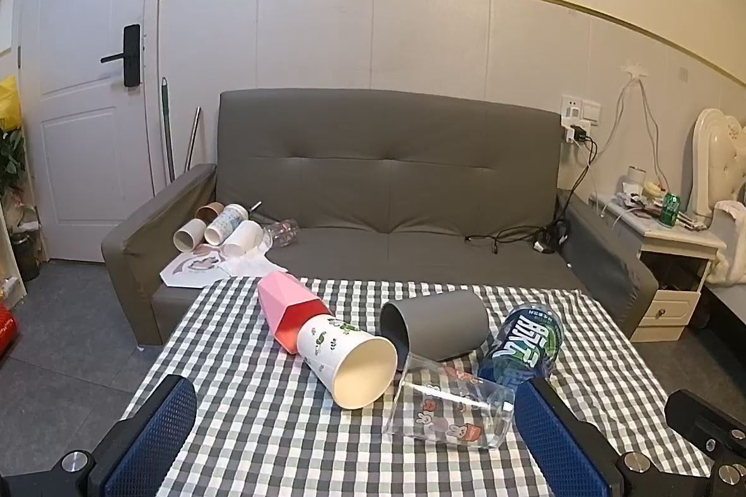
Which way the pink carton @ <290, 305> moves to reach the grey cup @ <444, 325>, left or right in the image: right.
In camera directions, the white paper cup @ <353, 362> must be moved to the pink carton @ <290, 305> by 62 mm to the left, 41 mm up and 61 mm forward.
